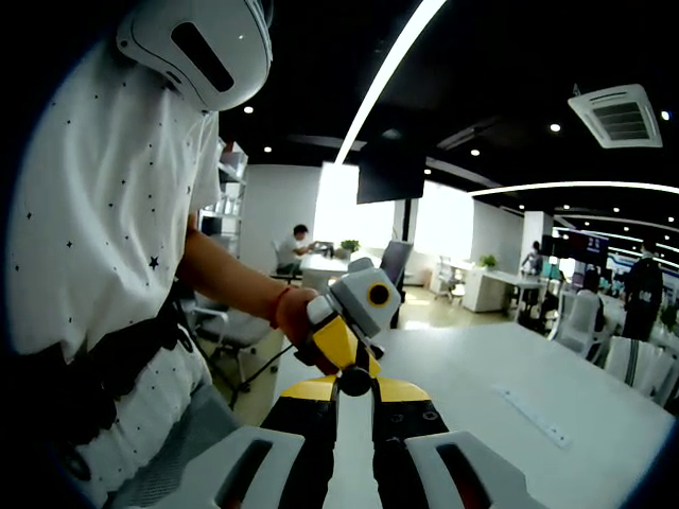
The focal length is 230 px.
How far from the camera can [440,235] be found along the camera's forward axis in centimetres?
489.7

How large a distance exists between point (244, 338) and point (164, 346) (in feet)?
4.109

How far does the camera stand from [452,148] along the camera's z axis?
354.4 cm

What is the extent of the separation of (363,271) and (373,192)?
2.862ft

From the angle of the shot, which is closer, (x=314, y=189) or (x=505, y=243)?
(x=314, y=189)

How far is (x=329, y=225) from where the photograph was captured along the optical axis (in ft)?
14.347

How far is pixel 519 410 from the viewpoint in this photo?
0.361 m

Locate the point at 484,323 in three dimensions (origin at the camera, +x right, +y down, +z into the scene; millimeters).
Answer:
(2116, 852, 3048)

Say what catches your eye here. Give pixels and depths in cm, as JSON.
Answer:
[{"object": "stopper", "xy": [357, 381], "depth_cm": 11.1}]

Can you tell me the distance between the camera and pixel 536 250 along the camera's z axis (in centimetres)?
318.2

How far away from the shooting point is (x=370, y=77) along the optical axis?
6.445 feet

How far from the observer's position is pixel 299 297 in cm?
30.3

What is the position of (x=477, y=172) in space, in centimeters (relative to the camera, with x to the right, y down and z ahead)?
(260.2, -200.4, 375.9)

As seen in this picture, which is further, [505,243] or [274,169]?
[505,243]

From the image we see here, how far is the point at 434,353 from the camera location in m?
0.686

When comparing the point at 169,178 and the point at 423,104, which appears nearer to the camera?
the point at 169,178

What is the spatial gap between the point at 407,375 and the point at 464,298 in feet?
12.662

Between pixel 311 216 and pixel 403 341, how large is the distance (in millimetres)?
3874
